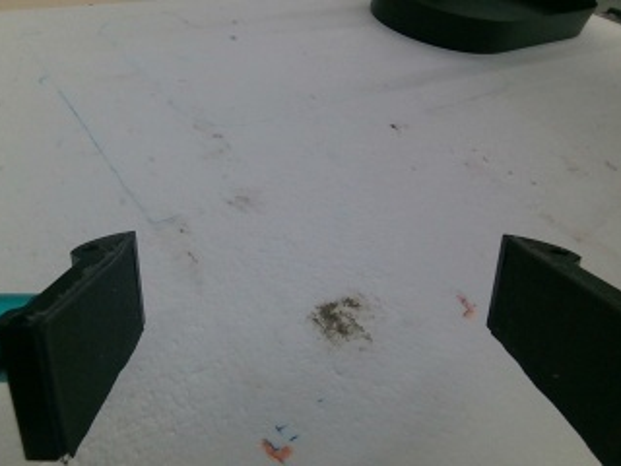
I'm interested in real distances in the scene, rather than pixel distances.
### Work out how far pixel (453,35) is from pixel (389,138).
Close to 0.191 m.

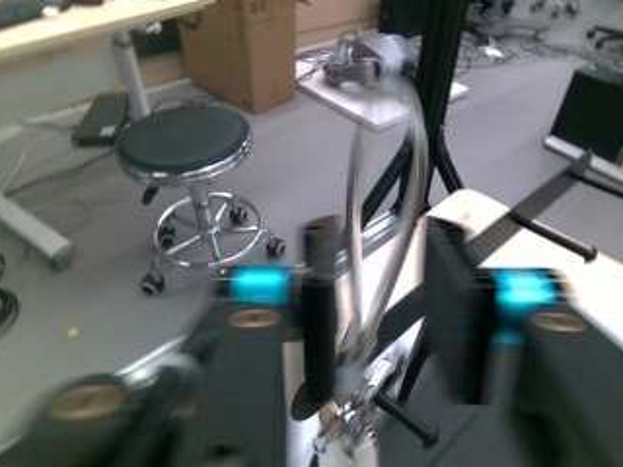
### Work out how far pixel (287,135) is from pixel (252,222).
Close to 0.678 m.

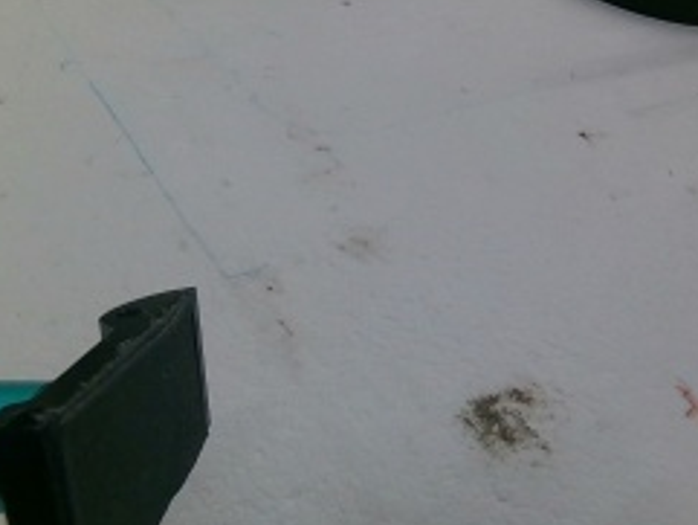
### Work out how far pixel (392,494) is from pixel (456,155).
Close to 0.147 m.

